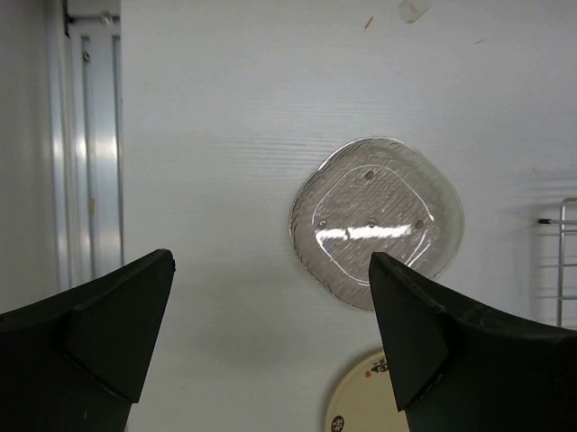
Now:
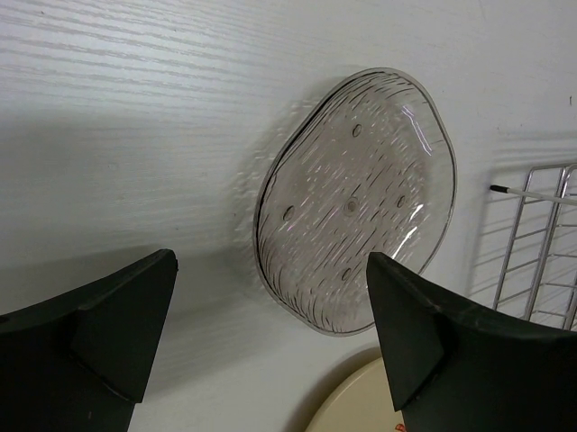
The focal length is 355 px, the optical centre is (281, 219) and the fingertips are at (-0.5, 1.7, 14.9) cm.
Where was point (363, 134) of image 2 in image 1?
[375, 177]
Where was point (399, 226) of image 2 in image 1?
[417, 242]
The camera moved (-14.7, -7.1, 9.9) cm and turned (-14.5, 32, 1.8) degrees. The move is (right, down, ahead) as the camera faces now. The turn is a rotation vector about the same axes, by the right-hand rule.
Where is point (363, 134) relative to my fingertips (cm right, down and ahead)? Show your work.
In image 1: (375, 177)
Lens distortion: small
With the camera's turn undone = (375, 177) rotated by (14.5, -32, -1.8) degrees = (167, 77)
Parallax in x = 167 − 363 = -196 px
Pixels from centre = 167 − 281 = -114 px
Depth = (focal length × move right − pixels from centre × move ahead) ÷ parallax = (355 × (-14.7) − (-114) × 9.9) ÷ (-196) = (-5218.5 − (-1128.6)) ÷ (-196) = -4089.9 ÷ (-196) = 20.9 cm
Right of the camera = (x − centre x) × depth ÷ focal length = (363 − 281) × 20.9 ÷ 355 = 4.8 cm
Down from the camera = (y − centre y) × depth ÷ focal length = (134 − 219) × 20.9 ÷ 355 = -5.0 cm
Offset = (right, down, depth) − fingertips = (4.8, -5.0, 20.9) − (-0.5, 1.7, 14.9) = (5.3, -6.7, 6.0) cm
Between the fingers? no
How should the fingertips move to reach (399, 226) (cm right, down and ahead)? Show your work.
In image 1: (417, 242)
Lens distortion: small
With the camera's turn undone = (417, 242) rotated by (14.5, -32, -1.8) degrees = (210, 149)
Parallax in x = 210 − 399 = -189 px
Pixels from centre = 210 − 281 = -71 px
Depth = (focal length × move right − pixels from centre × move ahead) ÷ parallax = (355 × (-14.7) − (-71) × 9.9) ÷ (-189) = (-5218.5 − (-702.9)) ÷ (-189) = -4515.6 ÷ (-189) = 23.9 cm
Right of the camera = (x − centre x) × depth ÷ focal length = (399 − 281) × 23.9 ÷ 355 = 7.9 cm
Down from the camera = (y − centre y) × depth ÷ focal length = (226 − 219) × 23.9 ÷ 355 = 0.5 cm
Offset = (right, down, depth) − fingertips = (7.9, 0.5, 23.9) − (-0.5, 1.7, 14.9) = (8.4, -1.2, 9.0) cm
Between the fingers? no
